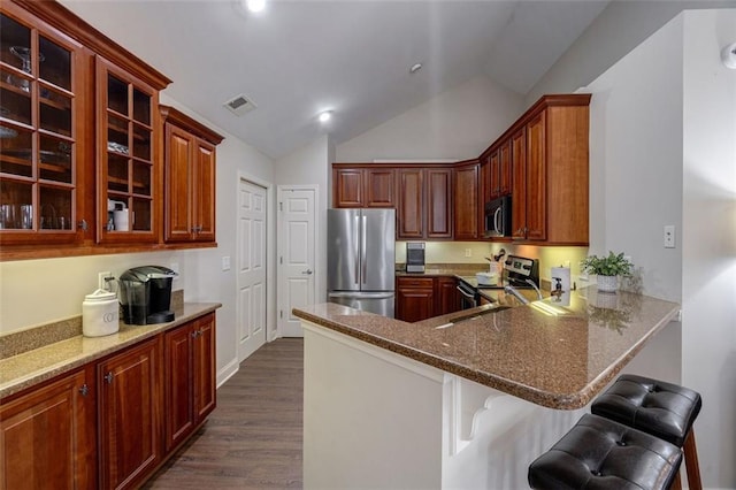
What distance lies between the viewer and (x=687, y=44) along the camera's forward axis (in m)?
1.74

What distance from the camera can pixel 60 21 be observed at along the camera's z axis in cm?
136

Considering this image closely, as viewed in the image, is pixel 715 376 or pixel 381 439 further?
pixel 715 376

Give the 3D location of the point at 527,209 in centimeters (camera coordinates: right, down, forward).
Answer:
(140, -31, 290)

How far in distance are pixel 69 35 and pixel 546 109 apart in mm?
2870

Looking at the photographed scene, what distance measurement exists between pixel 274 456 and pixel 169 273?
1373 millimetres

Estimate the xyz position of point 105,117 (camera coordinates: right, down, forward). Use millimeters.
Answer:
(-1261, -610, 1587)

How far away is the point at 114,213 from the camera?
1728 millimetres

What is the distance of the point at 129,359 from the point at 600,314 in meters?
2.31

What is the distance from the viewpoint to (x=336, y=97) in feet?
11.9

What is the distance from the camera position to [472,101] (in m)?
5.04

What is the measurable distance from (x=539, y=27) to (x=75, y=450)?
4.89 m

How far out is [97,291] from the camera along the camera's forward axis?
1.78m

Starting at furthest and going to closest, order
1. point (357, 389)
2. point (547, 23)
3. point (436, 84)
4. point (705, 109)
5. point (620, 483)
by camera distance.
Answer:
1. point (436, 84)
2. point (547, 23)
3. point (705, 109)
4. point (357, 389)
5. point (620, 483)

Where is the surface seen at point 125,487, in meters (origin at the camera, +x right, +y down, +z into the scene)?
(-1.20, 1.20, 1.64)

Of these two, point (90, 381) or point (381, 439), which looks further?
point (90, 381)

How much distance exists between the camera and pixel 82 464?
1.43 metres

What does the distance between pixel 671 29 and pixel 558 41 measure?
6.92ft

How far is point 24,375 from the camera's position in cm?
125

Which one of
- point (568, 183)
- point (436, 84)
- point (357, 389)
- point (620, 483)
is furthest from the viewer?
point (436, 84)

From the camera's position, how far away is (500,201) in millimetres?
3553

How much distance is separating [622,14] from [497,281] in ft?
8.64
